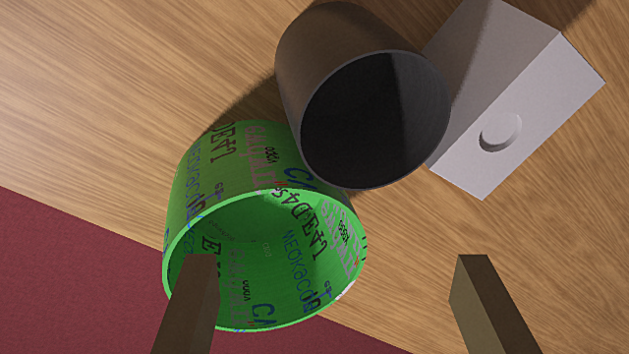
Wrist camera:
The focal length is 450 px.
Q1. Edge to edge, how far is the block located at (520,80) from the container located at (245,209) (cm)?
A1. 4.3

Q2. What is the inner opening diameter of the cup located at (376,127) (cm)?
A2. 6.9

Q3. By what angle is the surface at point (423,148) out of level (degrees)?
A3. 90

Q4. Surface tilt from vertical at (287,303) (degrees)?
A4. 1

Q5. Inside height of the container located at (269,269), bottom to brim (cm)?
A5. 6.8

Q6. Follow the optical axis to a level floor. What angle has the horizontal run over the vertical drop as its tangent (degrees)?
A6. 40

